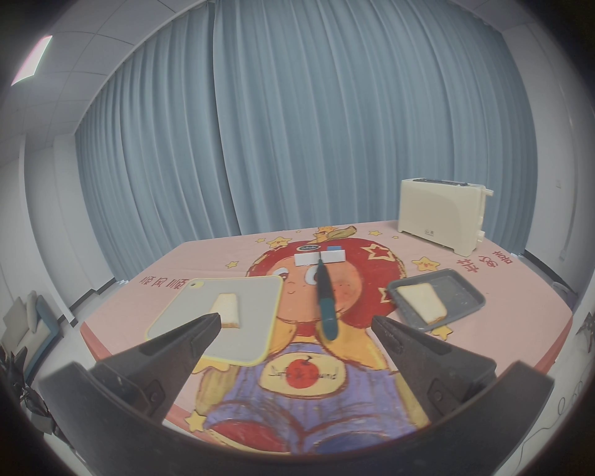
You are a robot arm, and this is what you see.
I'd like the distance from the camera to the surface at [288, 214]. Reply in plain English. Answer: Close to 110.3 centimetres.
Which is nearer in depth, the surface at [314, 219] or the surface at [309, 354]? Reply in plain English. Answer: Should be the surface at [309, 354].
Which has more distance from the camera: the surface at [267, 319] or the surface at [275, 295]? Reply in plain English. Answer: The surface at [275, 295] is deeper.
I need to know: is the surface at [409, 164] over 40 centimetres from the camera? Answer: yep
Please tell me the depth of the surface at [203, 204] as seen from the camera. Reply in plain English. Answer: Somewhere near 110.4 centimetres.
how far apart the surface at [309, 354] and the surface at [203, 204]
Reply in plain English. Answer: Roughly 125.2 centimetres in a straight line.
